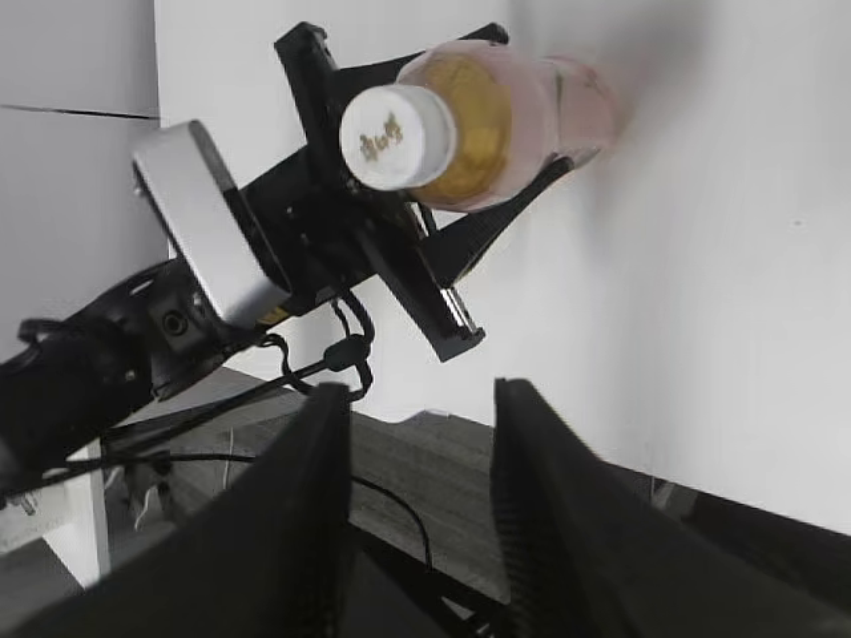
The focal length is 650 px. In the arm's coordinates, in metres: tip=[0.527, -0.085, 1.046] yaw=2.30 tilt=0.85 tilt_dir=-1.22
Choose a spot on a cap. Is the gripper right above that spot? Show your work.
Cap: at (388, 137)
Going straight down, the gripper lands at: (837, 287)
Offset right in the picture ~ -0.068 m
Offset up in the picture ~ 0.061 m
Picture right, in the arm's axes = (cos(yaw), sin(yaw)) = (cos(2.30), sin(2.30)) = (-0.666, 0.746)
Picture up, in the arm's axes = (-sin(yaw), cos(yaw)) = (-0.746, -0.666)
Move = offset right * picture right + offset up * picture up = -0.068 * (-0.666, 0.746) + 0.061 * (-0.746, -0.666) = (0.000, -0.091) m
Target = tip + move = (0.527, -0.085) + (0.000, -0.091) = (0.527, -0.176) m
Length of the move = sqrt(0.000**2 + (-0.091)**2) = 0.091 m
Lined up (within 0.02 m)? 0.091 >= 0.02, so no
